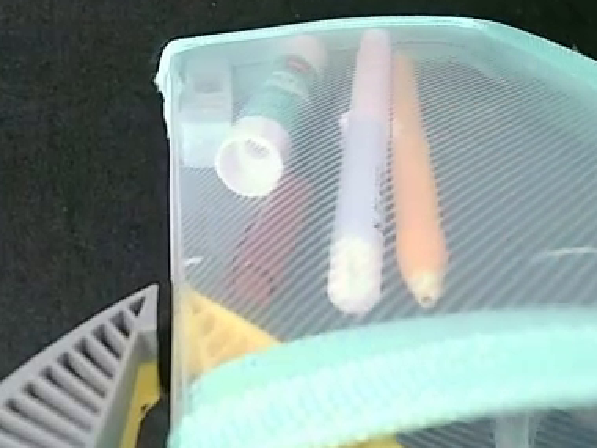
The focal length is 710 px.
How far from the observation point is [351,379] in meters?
0.091

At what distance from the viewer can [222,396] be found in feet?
0.298

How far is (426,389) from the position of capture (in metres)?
0.090

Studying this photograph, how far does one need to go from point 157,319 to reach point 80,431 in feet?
0.096

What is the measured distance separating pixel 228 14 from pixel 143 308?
0.170 m

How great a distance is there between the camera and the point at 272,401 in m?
0.089

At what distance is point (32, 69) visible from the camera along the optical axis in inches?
10.10

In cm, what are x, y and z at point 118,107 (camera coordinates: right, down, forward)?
(-6.7, -4.4, 26.2)

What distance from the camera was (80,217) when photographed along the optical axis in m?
0.264

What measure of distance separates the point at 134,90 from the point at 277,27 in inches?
2.31

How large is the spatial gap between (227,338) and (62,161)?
0.177 meters

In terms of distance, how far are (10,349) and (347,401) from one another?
213 millimetres

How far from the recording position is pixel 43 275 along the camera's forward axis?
26.5 cm

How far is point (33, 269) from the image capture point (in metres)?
0.264

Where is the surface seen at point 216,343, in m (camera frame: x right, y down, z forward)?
(-0.012, 0.018, 0.107)

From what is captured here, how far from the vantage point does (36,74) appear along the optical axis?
10.11 inches

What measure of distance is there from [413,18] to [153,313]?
178 mm

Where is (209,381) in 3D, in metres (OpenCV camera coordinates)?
(-0.012, 0.021, 0.094)
